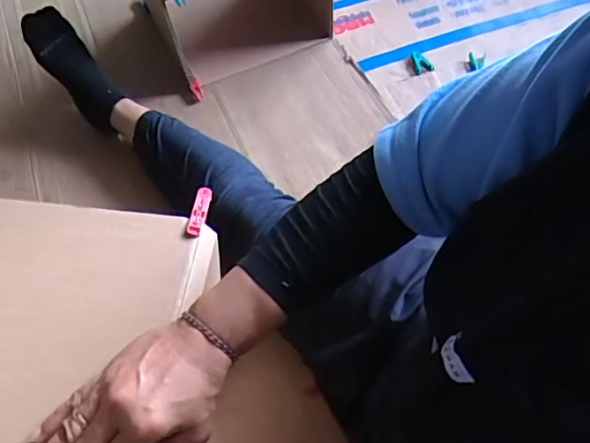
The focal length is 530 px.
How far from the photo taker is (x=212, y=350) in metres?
0.371

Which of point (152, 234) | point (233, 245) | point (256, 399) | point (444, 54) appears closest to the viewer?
point (152, 234)

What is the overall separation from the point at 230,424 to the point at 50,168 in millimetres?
488

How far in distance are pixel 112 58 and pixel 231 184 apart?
510 millimetres

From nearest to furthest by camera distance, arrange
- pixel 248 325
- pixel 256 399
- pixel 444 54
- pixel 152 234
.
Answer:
pixel 248 325, pixel 152 234, pixel 256 399, pixel 444 54

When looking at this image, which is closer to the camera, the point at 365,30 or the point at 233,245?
the point at 233,245

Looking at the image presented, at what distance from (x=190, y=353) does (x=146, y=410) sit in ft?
0.154

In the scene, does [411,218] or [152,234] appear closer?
[411,218]

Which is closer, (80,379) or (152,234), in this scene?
(80,379)

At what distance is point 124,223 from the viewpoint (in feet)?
1.542

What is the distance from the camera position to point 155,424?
0.339 metres

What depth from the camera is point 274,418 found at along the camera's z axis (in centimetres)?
64.8

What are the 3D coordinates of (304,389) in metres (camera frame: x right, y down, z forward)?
(0.012, 0.210, 0.664)

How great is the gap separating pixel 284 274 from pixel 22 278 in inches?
8.84

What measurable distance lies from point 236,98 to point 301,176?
202mm

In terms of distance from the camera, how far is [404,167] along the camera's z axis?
388 millimetres

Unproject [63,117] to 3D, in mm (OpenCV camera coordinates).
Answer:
(-399, -179, 918)

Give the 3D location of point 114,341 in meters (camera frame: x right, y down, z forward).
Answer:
(-0.141, 0.094, 0.416)

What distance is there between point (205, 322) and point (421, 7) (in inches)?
33.92

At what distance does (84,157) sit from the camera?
2.826 ft

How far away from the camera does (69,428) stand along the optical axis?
0.355 meters

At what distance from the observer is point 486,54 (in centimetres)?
94.5

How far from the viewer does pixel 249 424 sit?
2.094ft
